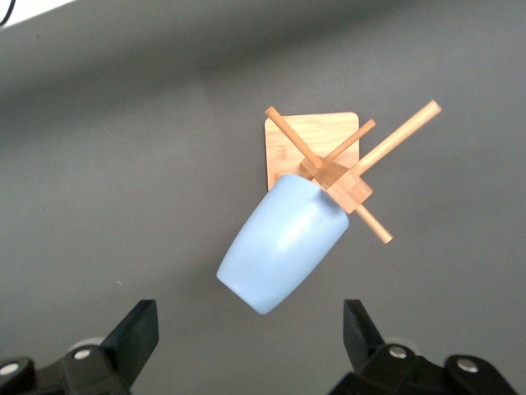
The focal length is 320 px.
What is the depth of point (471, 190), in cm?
56.1
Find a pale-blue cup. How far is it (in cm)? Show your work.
Location: (297, 224)
Opposite edges: (238, 295), (323, 191)
Span in the image = √((323 − 238)² + (295 − 191)²) = 134 px
Actual span ≈ 10.5 cm
Distance from the camera = focal length × actual span ÷ span in the image = 320 × 10.5 ÷ 134 = 25.1 cm
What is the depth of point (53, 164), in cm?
59.6
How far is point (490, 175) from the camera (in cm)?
55.5
